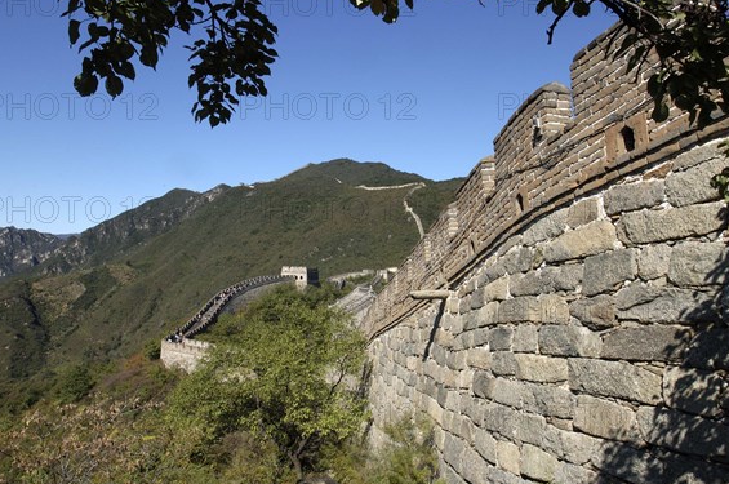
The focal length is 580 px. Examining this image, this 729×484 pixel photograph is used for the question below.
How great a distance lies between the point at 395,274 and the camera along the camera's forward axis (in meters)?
9.43

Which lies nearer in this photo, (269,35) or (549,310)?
(269,35)

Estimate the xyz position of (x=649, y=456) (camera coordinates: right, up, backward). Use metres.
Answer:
(1.37, -1.03, -2.75)

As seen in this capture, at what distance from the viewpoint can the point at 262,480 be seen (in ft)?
32.0

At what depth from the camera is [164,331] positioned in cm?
4866

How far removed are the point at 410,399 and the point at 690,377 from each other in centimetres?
506

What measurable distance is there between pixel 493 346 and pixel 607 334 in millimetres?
1416

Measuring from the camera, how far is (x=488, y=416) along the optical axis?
4387 millimetres

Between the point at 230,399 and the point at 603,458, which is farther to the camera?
the point at 230,399

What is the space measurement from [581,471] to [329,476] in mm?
7256

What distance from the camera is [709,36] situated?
5.46 feet

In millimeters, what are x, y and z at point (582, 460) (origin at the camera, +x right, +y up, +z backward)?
(1210, -1210, -3183)

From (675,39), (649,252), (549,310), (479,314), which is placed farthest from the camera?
(479,314)

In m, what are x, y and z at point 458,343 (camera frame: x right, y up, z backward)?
(0.89, -0.96, -5.42)

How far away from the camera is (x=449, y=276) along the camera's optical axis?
5898 millimetres

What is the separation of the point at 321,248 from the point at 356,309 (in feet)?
145

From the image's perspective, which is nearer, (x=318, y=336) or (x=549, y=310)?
(x=549, y=310)

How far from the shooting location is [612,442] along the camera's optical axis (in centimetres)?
298

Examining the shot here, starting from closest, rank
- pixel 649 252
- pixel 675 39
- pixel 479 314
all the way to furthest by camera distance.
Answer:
pixel 675 39 → pixel 649 252 → pixel 479 314

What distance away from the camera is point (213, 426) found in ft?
37.1

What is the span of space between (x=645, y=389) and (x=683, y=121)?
131cm

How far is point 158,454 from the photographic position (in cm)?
802

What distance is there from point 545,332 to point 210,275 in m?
75.6
